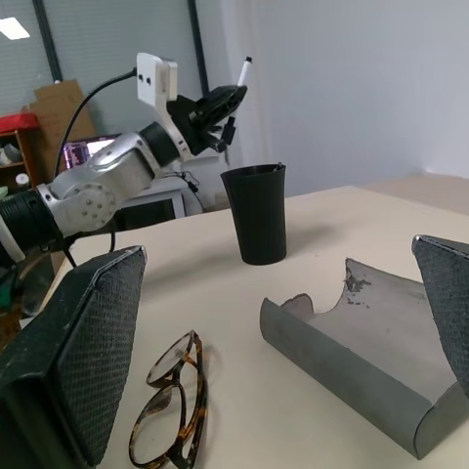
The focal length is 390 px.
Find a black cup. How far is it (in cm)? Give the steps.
Location: (264, 248)
Endpoints: (252, 166), (263, 264)
Size in pixels = √((263 - 252)² + (264 - 166)²) = 99 px
Physical size ≈ 13.2 cm
Depth = focal length · physical size / size in pixels = 390 · 13.2 / 99 = 52.0 cm
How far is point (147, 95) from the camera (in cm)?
38.7
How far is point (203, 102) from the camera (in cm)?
40.9
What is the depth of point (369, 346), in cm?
29.0
